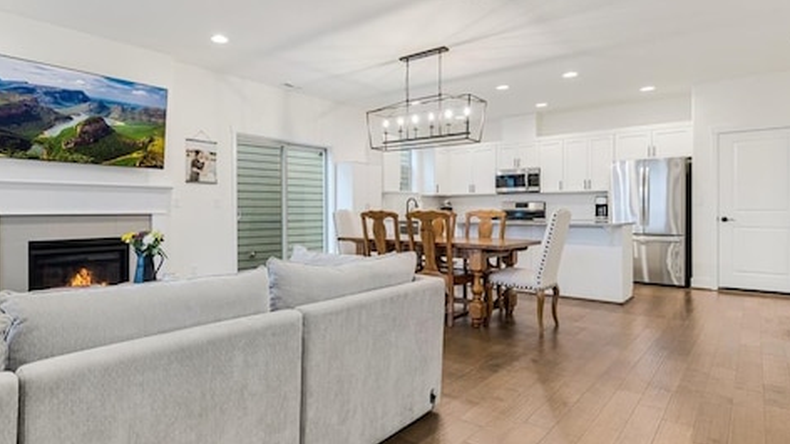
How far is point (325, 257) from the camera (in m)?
2.395
